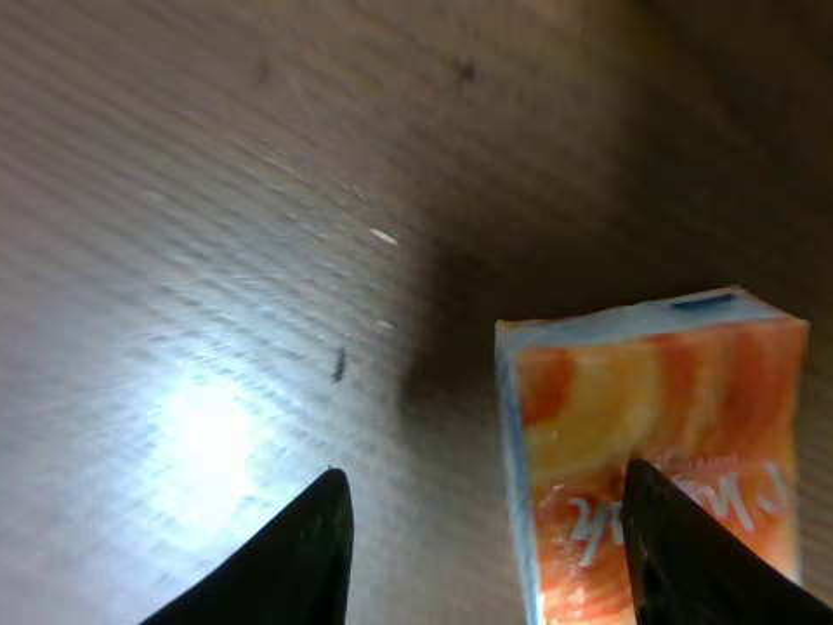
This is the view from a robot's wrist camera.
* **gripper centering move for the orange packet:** 30 mm to the right, 21 mm up
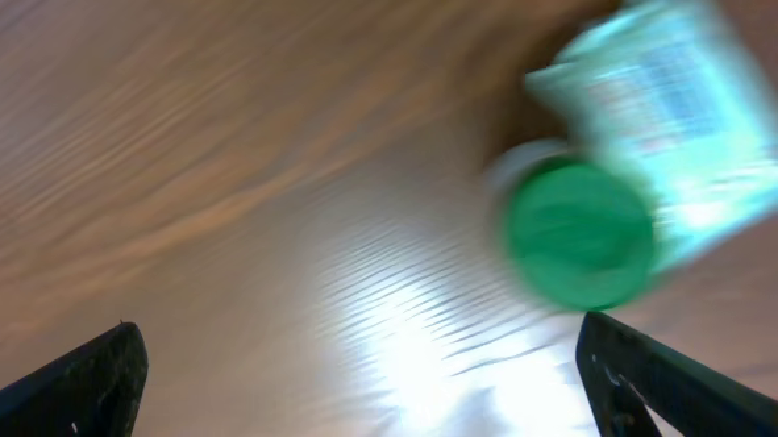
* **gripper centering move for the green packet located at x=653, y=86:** 158 mm to the right, 32 mm up
